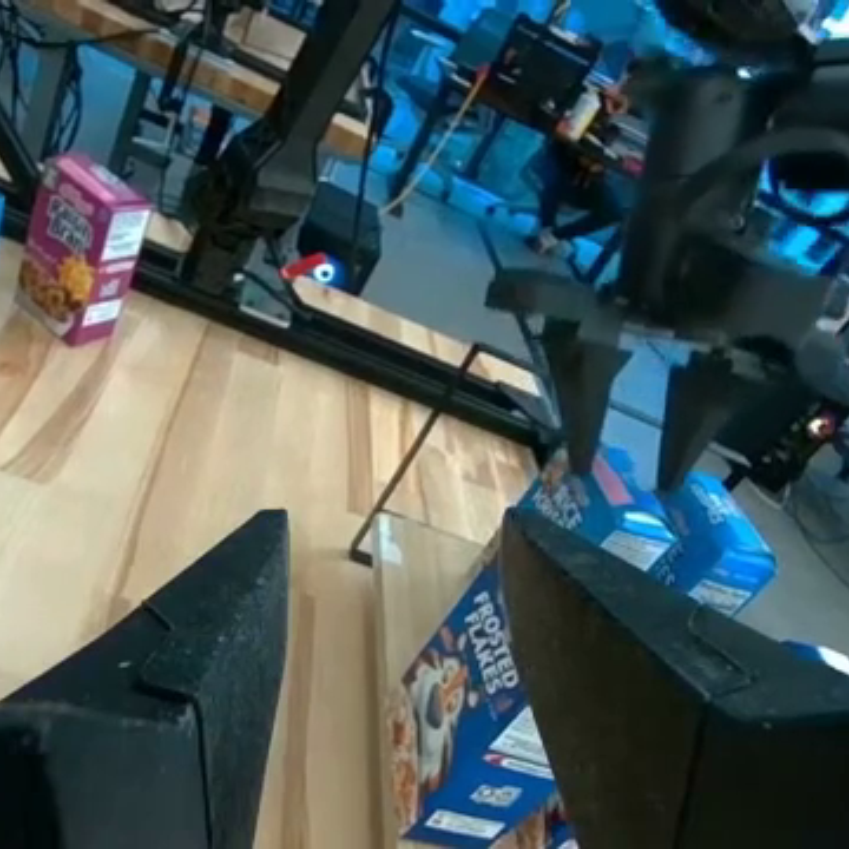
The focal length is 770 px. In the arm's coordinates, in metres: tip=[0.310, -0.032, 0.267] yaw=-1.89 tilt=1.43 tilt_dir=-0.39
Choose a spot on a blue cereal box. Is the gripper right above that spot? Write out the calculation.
Blue cereal box: at (718, 569)
Going straight down, the gripper lands: below the image
Error right in the image ≈ 0.259 m
Error up in the image ≈ 0.230 m
Image right, in the arm's axes = (cos(yaw), sin(yaw)) = (cos(-1.89), sin(-1.89)) = (-0.314, -0.949)
Image up, in the arm's axes = (-sin(yaw), cos(yaw)) = (0.949, -0.314)
Move = error right × image right + error up × image up = 0.259 × (-0.314, -0.949) + 0.230 × (0.949, -0.314) = (0.137, -0.318) m
Target = tip + move = (0.310, -0.032) + (0.137, -0.318) = (0.447, -0.350) m
Distance to move = √(0.137² + (-0.318)²) = 0.346 m
Lined up (within 0.02 m)? 0.346 ≥ 0.02, so no
